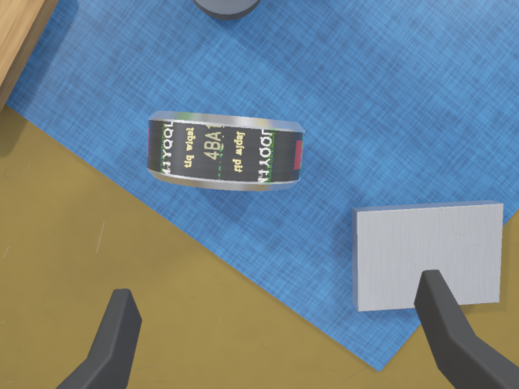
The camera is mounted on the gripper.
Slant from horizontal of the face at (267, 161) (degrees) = 30 deg
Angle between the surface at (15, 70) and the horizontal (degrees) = 90 deg
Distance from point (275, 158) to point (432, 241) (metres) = 0.138 m
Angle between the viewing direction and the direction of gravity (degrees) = 9 deg
